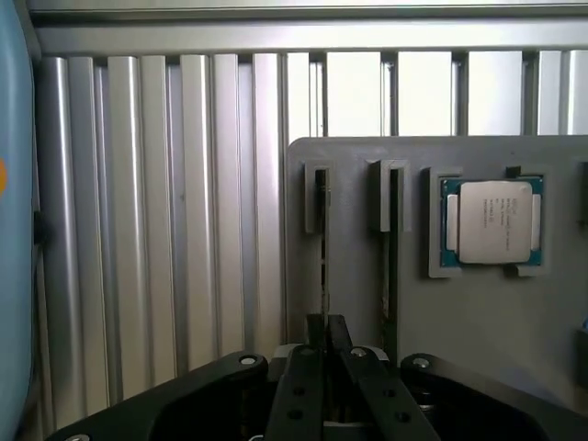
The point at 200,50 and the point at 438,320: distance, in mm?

201 mm

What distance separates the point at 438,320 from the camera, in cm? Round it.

20 cm

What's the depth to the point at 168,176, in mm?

205 mm

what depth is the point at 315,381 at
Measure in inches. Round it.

4 in

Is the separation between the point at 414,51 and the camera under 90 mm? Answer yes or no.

No

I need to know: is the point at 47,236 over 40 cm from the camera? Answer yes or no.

No

